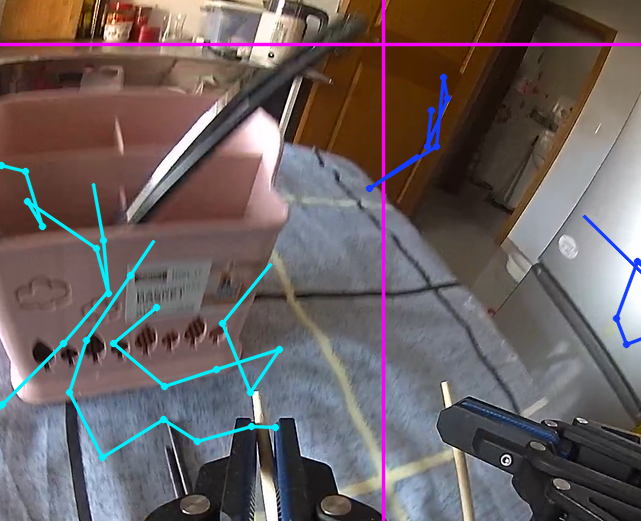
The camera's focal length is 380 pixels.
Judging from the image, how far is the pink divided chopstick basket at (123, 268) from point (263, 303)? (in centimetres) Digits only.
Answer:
14.5
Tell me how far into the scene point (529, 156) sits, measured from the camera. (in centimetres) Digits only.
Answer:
353.0
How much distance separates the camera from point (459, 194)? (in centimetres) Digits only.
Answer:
327.5
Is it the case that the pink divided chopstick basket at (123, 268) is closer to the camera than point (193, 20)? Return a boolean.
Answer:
True
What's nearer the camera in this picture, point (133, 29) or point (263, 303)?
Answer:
point (263, 303)
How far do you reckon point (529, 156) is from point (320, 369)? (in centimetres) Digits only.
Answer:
414.8
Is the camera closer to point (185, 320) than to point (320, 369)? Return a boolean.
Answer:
True
